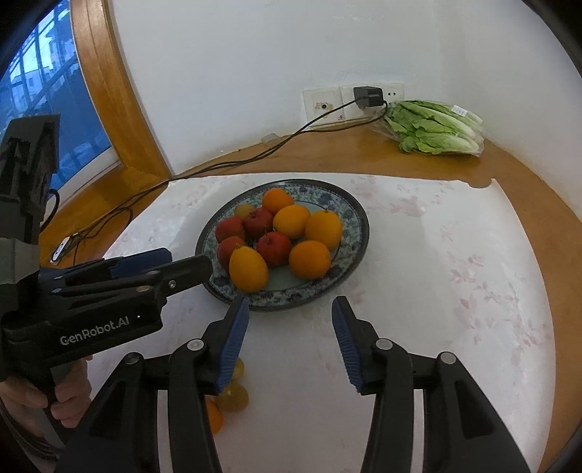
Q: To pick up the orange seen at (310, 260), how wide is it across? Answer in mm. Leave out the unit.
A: 33
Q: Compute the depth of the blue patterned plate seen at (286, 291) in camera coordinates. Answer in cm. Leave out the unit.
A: 18.2
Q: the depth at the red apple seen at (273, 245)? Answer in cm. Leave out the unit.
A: 18.7
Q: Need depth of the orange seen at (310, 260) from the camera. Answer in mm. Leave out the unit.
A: 171
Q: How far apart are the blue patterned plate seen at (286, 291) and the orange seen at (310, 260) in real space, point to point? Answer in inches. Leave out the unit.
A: 1.3
